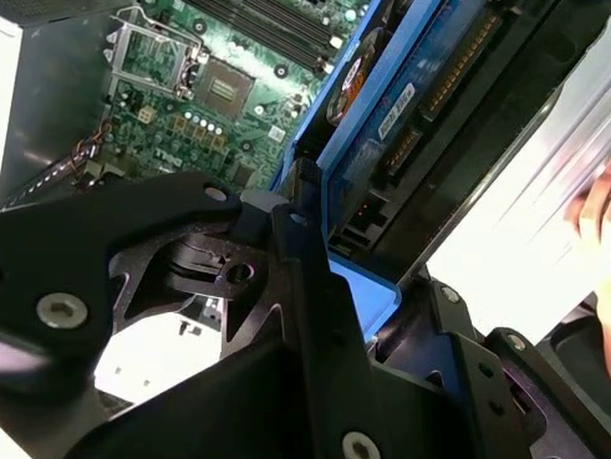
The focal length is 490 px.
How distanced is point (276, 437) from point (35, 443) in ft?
0.10

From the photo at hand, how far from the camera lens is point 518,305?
1.735 ft

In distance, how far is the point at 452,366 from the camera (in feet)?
0.31

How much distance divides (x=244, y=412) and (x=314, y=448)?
1.3 cm

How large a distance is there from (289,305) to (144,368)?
61.7 cm

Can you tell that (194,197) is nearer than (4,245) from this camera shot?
No

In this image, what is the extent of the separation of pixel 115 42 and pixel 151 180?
1.156 feet

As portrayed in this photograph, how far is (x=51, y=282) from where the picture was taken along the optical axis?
69 millimetres

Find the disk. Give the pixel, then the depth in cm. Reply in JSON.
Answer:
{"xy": [428, 85], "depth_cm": 12.1}

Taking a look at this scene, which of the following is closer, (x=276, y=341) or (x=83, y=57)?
(x=276, y=341)

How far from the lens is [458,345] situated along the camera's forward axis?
3.89 inches

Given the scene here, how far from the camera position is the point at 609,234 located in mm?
408

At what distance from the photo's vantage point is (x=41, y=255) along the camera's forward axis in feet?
0.24

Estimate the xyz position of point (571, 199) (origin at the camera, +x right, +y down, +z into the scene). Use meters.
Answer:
(0.255, -0.029, 0.463)

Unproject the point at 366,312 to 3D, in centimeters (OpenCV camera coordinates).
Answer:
(1.7, 2.3, 13.4)

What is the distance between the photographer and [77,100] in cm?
40.1

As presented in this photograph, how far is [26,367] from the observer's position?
0.203ft

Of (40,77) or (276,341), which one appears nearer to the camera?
(276,341)
